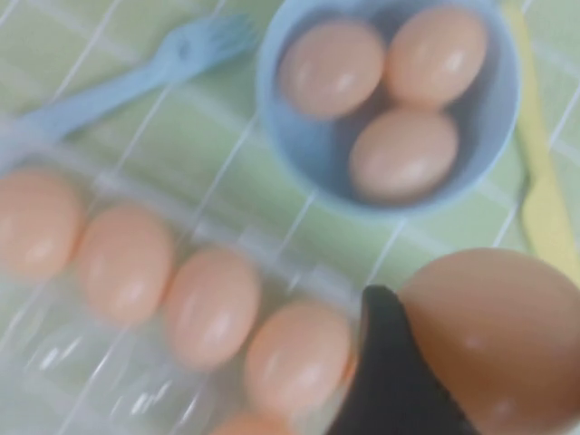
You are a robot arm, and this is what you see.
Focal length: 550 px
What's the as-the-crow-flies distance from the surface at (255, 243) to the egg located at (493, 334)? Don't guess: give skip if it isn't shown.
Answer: 19.1 centimetres
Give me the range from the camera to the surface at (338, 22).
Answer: 26.6 centimetres
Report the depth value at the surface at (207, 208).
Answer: 29.3 centimetres
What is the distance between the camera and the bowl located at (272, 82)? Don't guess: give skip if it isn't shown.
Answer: 26.8 centimetres
